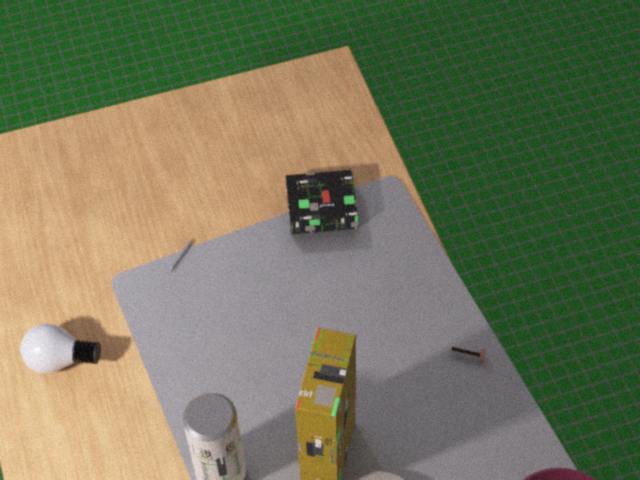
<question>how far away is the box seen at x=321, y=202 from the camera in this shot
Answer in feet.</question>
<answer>4.9</answer>
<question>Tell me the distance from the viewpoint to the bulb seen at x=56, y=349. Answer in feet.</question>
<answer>4.5</answer>
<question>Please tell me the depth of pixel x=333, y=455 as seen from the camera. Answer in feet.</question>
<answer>4.0</answer>
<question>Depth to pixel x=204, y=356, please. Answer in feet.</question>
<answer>4.6</answer>
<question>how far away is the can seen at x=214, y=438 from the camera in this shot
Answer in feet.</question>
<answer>3.9</answer>
